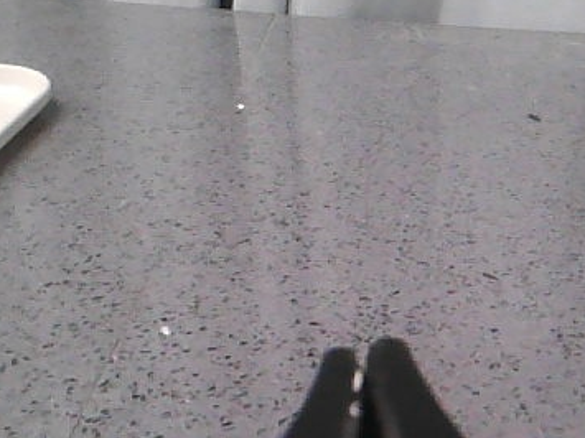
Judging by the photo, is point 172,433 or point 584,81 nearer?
point 172,433

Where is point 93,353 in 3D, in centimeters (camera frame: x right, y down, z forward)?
(-6.0, 4.1, 25.5)

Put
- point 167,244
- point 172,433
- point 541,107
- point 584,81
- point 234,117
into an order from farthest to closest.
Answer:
1. point 584,81
2. point 541,107
3. point 234,117
4. point 167,244
5. point 172,433

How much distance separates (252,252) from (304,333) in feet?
0.175

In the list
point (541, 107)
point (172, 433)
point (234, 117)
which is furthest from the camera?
point (541, 107)

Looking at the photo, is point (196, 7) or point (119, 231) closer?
point (119, 231)

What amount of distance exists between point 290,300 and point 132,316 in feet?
0.171

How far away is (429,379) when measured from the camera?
245mm

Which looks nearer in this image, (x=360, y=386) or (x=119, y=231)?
(x=360, y=386)

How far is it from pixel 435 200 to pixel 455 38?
259 mm

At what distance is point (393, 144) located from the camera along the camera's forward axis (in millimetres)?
402

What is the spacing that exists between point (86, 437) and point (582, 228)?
0.212m

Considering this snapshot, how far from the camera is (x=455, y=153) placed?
0.394m

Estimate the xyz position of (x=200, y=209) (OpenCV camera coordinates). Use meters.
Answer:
(-0.038, -0.004, 0.336)

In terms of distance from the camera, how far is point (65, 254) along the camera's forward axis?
0.999ft

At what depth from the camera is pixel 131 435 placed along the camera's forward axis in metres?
0.225

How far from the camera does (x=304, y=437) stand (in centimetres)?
8.8

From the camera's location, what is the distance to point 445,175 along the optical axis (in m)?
0.373

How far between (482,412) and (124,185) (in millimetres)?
189

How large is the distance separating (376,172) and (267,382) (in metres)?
0.155

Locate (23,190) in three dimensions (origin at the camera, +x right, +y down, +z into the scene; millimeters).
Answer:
(-111, -12, 348)

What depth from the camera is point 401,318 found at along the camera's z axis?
0.895 feet

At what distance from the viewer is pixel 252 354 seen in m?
0.255
